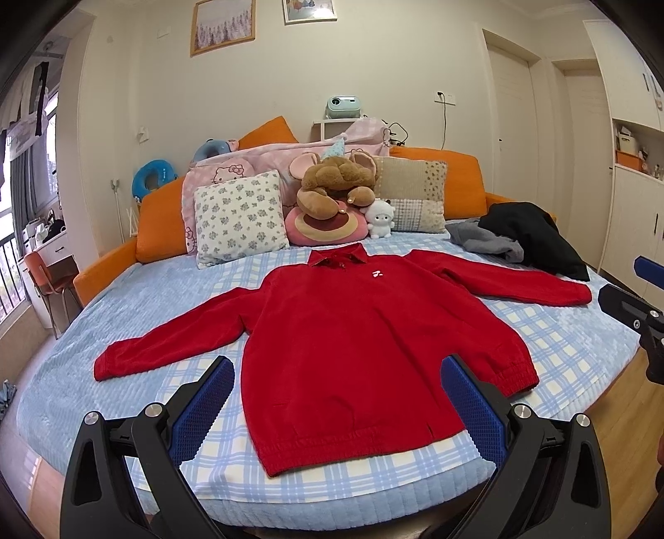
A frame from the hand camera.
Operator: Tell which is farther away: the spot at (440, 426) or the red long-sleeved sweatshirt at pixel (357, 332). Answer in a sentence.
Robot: The red long-sleeved sweatshirt at pixel (357, 332) is the more distant one.
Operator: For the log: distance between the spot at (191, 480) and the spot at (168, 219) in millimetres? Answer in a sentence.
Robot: It's about 1201 millimetres.
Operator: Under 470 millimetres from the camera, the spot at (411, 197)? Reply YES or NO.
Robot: NO
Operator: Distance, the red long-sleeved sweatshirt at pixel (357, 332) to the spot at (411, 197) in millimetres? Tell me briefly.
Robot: Approximately 811 millimetres.
